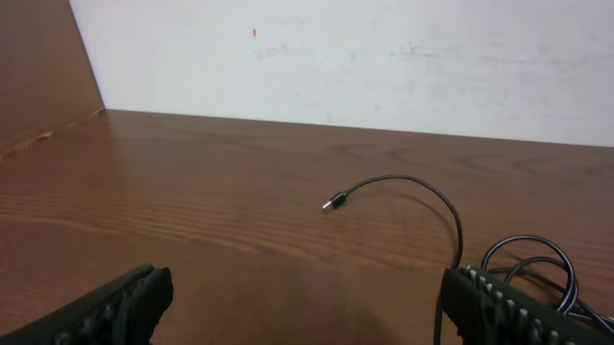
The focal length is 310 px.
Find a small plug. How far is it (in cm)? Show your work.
Position in the image: (336, 201)
Edge pixels: (324, 212), (344, 192)
Apparent span = √((344 - 324)² + (212 - 192)²) = 28 px
Physical span ≈ 3.8 cm
Distance = focal length · physical span / apparent span = 310 · 3.8 / 28 = 42.1 cm
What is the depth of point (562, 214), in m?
0.392
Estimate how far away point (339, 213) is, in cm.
38.5
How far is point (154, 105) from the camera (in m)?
0.656
